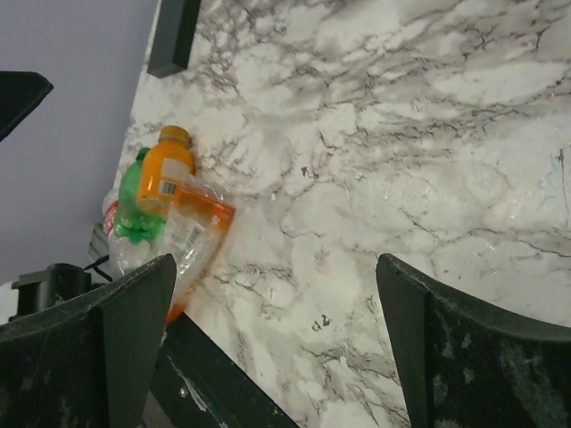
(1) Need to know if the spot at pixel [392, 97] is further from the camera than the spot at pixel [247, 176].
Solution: no
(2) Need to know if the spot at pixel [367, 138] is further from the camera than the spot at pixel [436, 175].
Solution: yes
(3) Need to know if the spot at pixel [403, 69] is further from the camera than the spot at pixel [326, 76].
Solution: no
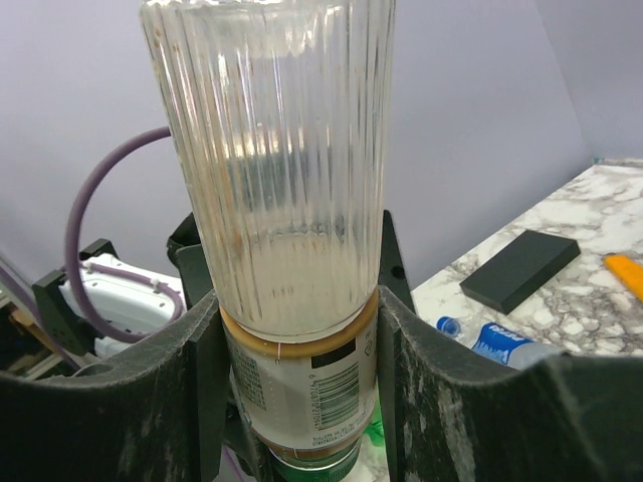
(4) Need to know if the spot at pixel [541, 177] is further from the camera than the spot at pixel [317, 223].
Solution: yes
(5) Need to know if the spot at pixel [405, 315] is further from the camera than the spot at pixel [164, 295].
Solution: no
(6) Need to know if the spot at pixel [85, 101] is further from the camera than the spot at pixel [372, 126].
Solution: yes
